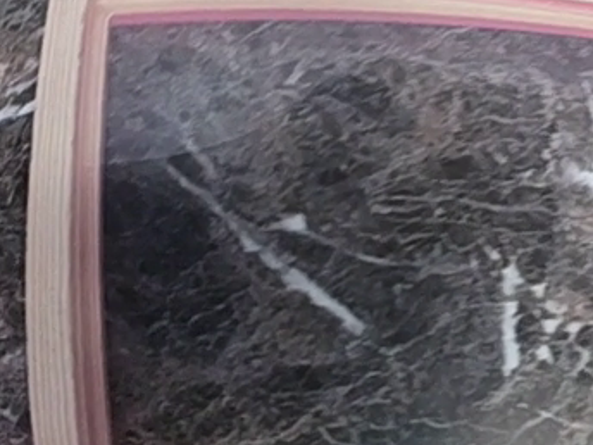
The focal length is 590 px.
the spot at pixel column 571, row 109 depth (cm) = 22
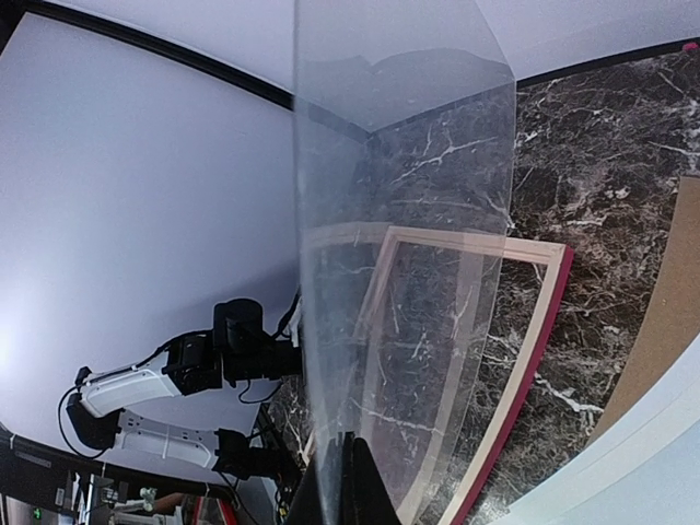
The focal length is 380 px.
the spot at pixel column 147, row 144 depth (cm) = 73
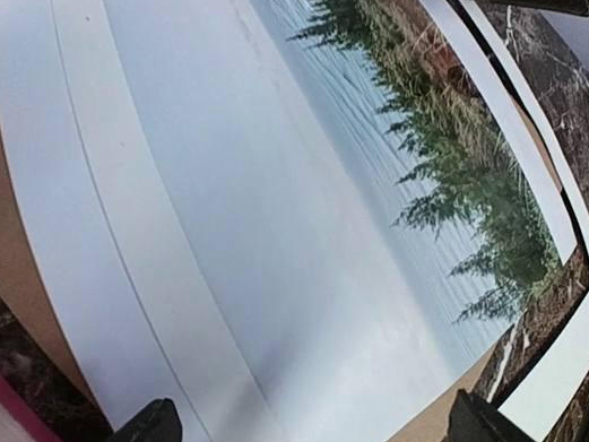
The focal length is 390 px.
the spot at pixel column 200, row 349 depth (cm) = 14
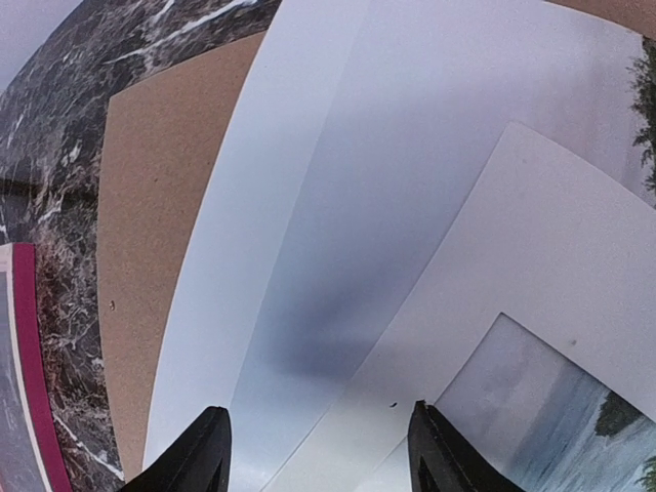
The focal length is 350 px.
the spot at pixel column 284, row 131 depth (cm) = 12
